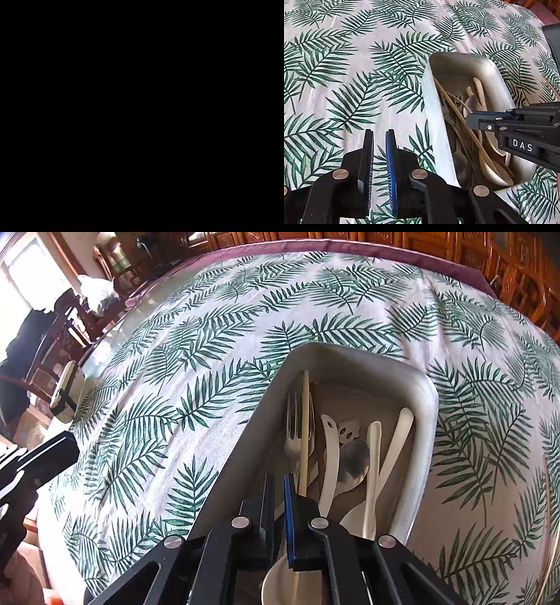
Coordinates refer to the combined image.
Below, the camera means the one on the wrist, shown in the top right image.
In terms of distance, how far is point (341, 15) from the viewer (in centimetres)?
38.0

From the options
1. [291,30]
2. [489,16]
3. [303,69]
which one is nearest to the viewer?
[303,69]

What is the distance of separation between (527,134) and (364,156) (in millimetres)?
122

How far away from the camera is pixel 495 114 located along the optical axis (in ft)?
0.700

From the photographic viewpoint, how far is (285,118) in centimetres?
22.7

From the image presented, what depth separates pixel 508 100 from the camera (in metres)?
0.280

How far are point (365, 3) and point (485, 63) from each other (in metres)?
0.330

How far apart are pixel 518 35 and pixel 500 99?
1.145ft

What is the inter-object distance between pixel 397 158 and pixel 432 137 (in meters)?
0.174

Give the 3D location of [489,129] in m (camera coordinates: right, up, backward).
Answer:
(0.071, -0.019, -0.197)

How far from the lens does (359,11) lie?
40.2 centimetres

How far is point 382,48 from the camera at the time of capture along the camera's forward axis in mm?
347

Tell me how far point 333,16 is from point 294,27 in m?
0.095

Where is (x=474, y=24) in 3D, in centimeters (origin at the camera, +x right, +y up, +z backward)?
(14.9, 22.6, -48.2)

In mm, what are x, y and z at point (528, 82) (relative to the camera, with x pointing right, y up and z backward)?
(244, 56, -400)

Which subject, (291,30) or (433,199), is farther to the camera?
(291,30)

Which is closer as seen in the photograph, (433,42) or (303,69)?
(303,69)

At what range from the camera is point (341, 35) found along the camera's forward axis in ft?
1.122

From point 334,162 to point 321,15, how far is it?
33.8cm

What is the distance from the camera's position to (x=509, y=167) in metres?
0.255

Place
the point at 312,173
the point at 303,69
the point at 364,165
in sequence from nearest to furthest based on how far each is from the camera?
the point at 364,165 → the point at 312,173 → the point at 303,69

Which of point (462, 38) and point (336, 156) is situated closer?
point (336, 156)

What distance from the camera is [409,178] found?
84 mm
